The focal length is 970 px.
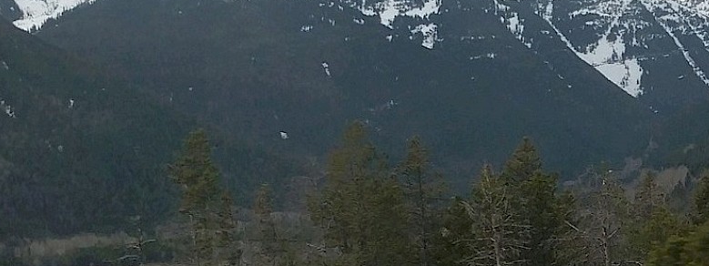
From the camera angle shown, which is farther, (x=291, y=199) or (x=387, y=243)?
(x=291, y=199)

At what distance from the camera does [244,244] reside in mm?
34808

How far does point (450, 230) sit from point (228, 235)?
6.82 m

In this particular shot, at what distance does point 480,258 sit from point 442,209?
5383 millimetres

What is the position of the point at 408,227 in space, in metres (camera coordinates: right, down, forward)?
(1.55, 2.76, 28.87)

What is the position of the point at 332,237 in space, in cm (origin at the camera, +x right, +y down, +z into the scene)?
(-73, 337, 3158)

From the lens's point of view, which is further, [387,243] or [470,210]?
[387,243]

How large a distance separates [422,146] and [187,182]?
23.8 feet

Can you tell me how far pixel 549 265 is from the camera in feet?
96.6

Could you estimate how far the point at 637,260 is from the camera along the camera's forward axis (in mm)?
35757

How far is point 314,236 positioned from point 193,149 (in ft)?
26.0

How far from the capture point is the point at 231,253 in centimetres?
3045

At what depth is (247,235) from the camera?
112 ft

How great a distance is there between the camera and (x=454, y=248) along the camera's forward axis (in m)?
29.8

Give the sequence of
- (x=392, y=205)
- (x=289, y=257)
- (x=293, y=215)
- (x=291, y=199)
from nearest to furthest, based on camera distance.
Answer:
1. (x=392, y=205)
2. (x=289, y=257)
3. (x=293, y=215)
4. (x=291, y=199)

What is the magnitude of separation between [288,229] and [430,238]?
414 inches

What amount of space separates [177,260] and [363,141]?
23.5ft

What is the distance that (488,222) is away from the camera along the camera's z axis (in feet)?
81.8

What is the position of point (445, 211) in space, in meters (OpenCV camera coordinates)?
(2.77, 2.42, 30.37)

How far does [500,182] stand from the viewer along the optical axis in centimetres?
2687

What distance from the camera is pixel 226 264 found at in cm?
3047

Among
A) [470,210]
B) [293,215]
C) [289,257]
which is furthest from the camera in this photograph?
[293,215]

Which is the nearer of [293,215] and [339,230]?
[339,230]
